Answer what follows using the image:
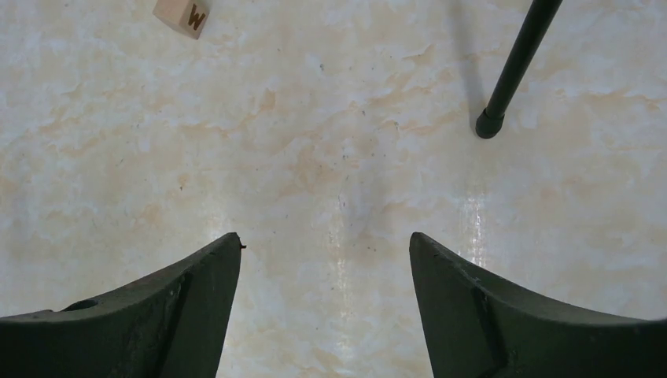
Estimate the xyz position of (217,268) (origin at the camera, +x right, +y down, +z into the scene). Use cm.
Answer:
(-4.0, 2.7, 11.6)

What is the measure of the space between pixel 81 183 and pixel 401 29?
0.35m

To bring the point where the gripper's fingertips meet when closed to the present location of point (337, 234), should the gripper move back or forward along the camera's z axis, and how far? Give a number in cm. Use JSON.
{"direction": "forward", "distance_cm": 15.0}

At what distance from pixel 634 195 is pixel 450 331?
0.26 metres

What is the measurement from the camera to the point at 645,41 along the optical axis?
25.7 cm

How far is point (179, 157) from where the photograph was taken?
1.073ft

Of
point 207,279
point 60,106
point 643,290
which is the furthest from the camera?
point 60,106

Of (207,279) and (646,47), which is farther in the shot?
(646,47)

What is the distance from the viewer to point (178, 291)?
0.284ft

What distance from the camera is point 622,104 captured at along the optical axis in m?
0.26

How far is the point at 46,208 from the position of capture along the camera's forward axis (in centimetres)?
35.5

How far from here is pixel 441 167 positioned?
28.4 centimetres

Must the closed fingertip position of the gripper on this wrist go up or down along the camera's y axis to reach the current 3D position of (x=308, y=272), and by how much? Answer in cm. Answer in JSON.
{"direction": "down", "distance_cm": 5.1}

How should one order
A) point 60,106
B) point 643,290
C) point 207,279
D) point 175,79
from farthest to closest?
point 60,106 → point 175,79 → point 643,290 → point 207,279

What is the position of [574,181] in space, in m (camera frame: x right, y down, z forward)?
(0.190, -0.008, 0.265)

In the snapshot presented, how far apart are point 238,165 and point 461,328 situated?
0.863ft

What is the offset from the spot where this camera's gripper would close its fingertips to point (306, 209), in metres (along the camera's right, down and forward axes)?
(-0.020, -0.005, 0.155)

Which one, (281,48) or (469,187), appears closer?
(469,187)

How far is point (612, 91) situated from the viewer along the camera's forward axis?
26.1cm

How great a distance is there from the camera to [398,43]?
0.954 feet

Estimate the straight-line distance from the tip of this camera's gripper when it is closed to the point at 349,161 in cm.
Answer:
15.7

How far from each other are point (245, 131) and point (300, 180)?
7.0 cm

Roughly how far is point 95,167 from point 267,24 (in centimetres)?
22.6

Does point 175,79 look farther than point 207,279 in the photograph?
Yes

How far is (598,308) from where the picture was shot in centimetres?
26.2

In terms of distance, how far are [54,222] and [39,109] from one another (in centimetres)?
12.2

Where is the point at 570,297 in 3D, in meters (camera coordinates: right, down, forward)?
(0.187, 0.084, 0.265)
